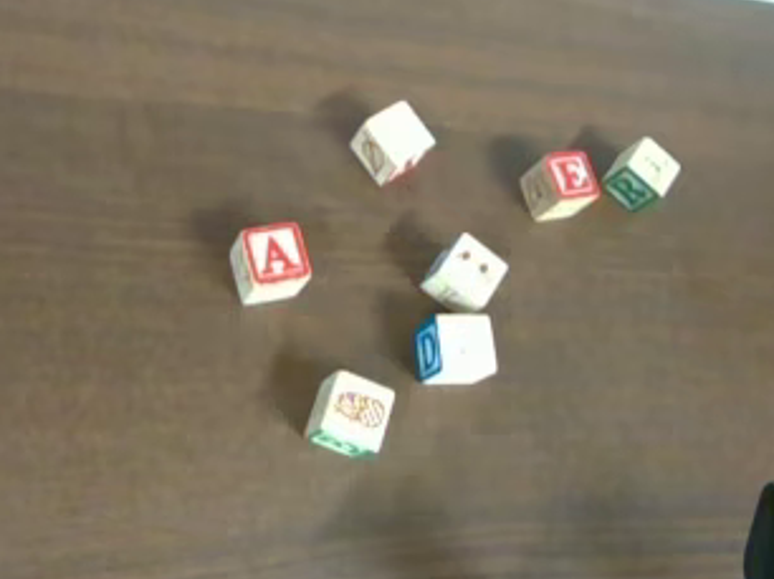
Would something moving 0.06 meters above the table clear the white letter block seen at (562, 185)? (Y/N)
Y.
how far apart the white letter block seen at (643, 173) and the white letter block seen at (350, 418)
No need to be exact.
~0.25 meters.
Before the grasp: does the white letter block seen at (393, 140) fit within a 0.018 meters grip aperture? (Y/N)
N.
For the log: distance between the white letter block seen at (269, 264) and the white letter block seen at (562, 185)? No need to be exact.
~0.19 meters.
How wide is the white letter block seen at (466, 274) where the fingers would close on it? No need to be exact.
~0.04 meters.
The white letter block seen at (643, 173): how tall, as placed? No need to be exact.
~0.03 meters.
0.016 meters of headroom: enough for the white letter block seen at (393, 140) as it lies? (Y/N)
N.
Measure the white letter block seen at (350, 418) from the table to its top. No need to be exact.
~0.03 meters.
